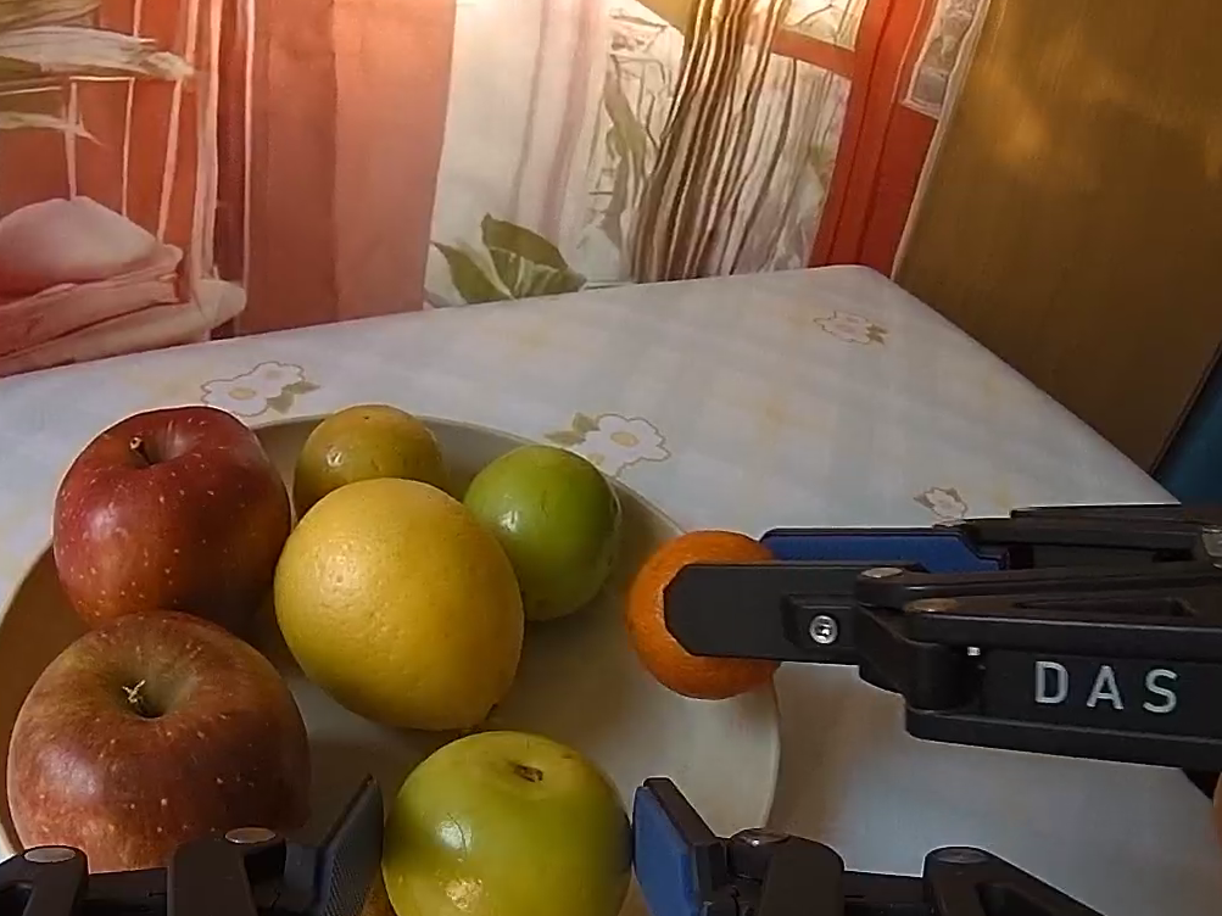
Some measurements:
Question: To grasp the yellow lemon located at <401, 615>, what opening width is needed? A rough figure will do.
Answer: 6 cm

Question: Distance from the yellow lemon located at <401, 615> to the white plate located at <584, 692>? A rough figure will do.
Answer: 7 cm

